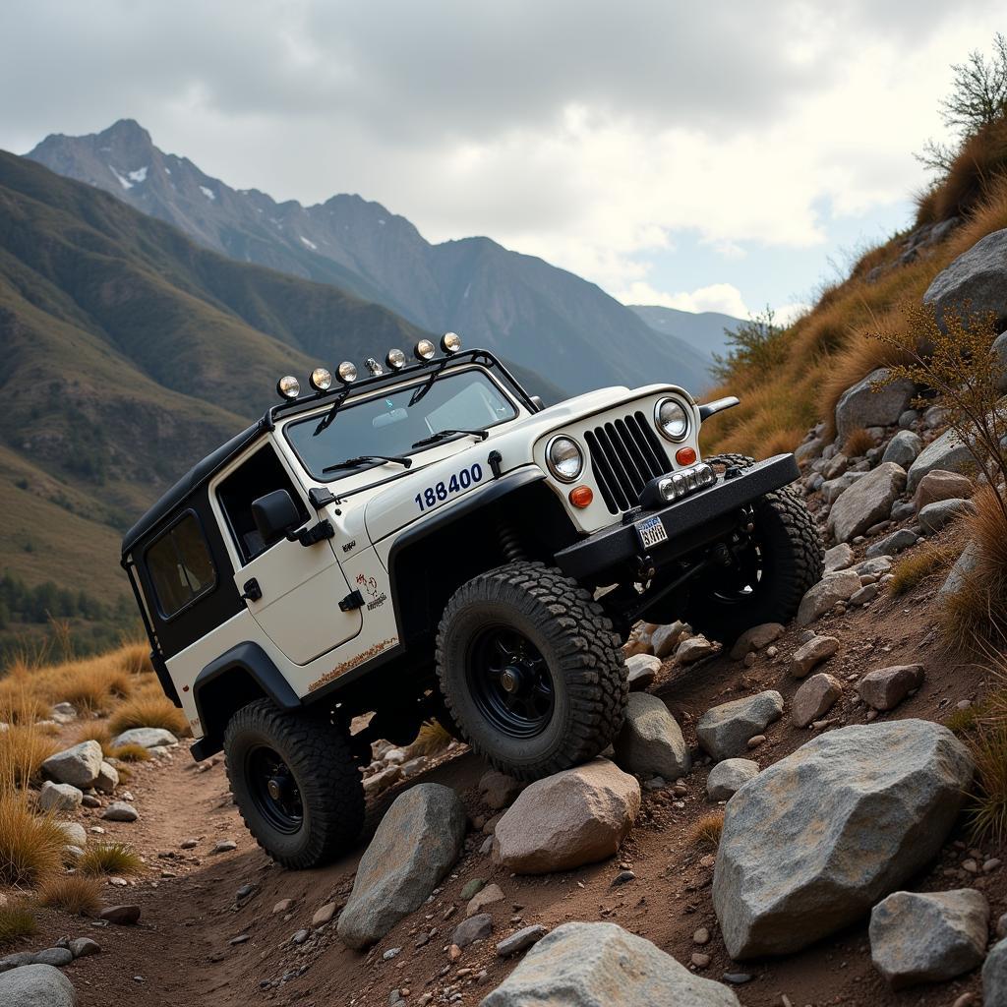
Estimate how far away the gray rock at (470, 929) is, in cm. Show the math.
Opposite edges: (452, 940), (493, 920)
Physical size ≈ 18.3 cm
Apparent size = sqrt((493 - 452)^2 + (940 - 920)^2) = 46 px
Focal length ≈ 1020 px
Distance from the camera = focal length * physical size / apparent size = 1020 * 18.3 / 46 = 405.8 cm
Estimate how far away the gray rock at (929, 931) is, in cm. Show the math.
Opposite edges: (868, 937), (988, 937)
Physical size ≈ 32.6 cm
Apparent size = 988 - 868 = 120 px
Distance from the camera = focal length * physical size / apparent size = 1020 * 32.6 / 120 = 277.1 cm
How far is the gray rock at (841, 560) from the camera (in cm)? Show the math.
Opposite edges: (839, 544), (839, 570)
Physical size ≈ 17.5 cm
Apparent size = 570 - 544 = 26 px
Distance from the camera = focal length * physical size / apparent size = 1020 * 17.5 / 26 = 686.5 cm
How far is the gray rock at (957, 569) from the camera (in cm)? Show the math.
Opposite edges: (976, 548), (941, 601)
Physical size ≈ 28.4 cm
Apparent size = sqrt((976 - 941)^2 + (601 - 548)^2) = 64 px
Distance from the camera = focal length * physical size / apparent size = 1020 * 28.4 / 64 = 452.6 cm
